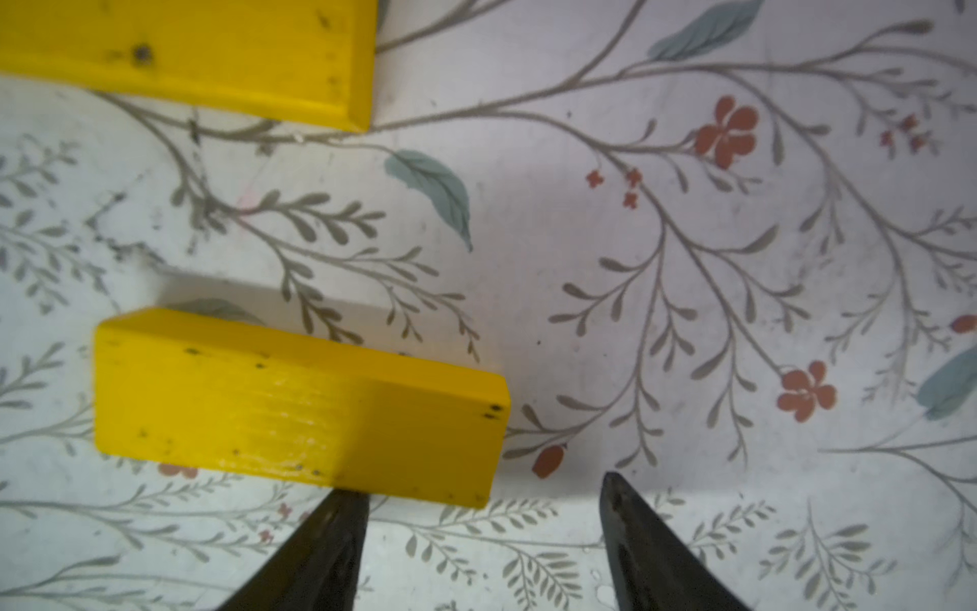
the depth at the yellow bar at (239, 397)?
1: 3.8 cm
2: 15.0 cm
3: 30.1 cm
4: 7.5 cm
4: 7.5 cm
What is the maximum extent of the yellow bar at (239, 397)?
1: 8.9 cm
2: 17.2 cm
1: 8.9 cm
